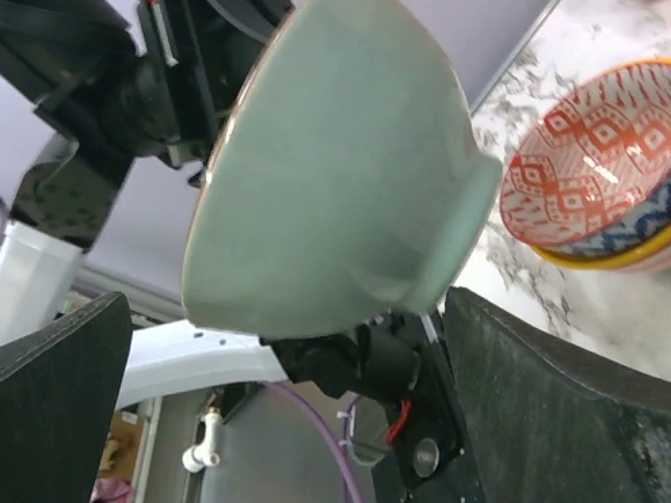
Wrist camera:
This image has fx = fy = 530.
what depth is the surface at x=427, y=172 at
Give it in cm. I'd estimate 14 cm.
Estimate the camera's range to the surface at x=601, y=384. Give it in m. The camera is 0.08 m from the surface at x=601, y=384.
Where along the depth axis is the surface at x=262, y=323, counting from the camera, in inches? It's roughly 6 in from the lens.
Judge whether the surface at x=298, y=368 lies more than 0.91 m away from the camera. no
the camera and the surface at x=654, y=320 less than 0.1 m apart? no
